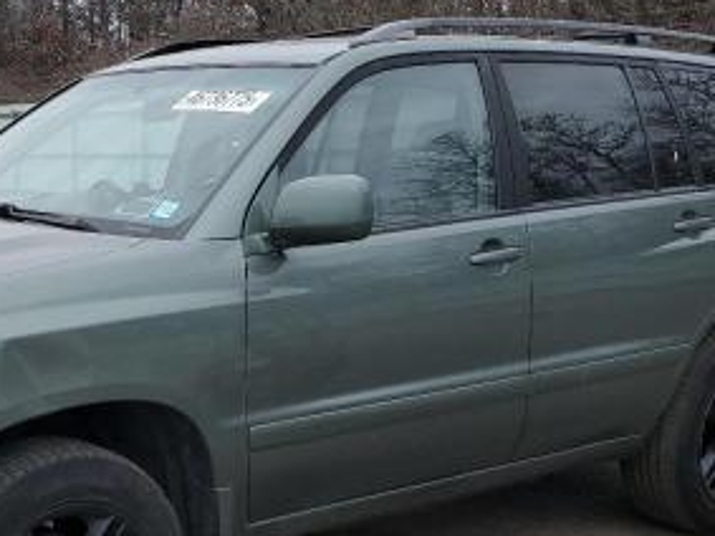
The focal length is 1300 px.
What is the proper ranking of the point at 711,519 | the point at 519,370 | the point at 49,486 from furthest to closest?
the point at 711,519 > the point at 519,370 > the point at 49,486

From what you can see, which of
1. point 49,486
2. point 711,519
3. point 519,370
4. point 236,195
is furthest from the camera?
point 711,519

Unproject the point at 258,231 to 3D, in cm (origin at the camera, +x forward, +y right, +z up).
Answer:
(346, -26, 10)

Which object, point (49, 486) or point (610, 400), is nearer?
point (49, 486)

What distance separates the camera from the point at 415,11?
29743mm

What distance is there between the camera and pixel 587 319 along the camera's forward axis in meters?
4.33

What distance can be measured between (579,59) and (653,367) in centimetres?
108

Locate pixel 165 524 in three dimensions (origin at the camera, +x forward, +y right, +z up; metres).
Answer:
(3.20, -0.48, -0.64)

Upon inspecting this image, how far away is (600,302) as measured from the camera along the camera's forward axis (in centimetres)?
437

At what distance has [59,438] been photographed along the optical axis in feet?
10.1

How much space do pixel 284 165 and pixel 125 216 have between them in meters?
0.46

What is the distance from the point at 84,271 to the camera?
3136mm

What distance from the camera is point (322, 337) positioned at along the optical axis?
11.6 ft

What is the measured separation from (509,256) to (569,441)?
75 centimetres

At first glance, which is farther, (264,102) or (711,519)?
(711,519)

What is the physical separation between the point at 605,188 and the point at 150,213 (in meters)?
1.70

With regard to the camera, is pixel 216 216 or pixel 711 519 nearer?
pixel 216 216

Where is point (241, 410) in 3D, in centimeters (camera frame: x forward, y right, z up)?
(338, -30, -37)

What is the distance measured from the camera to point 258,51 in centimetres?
412

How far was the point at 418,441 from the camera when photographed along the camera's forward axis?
151 inches

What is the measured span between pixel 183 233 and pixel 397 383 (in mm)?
797

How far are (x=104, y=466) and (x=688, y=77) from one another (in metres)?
2.93

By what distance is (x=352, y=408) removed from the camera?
3.64m
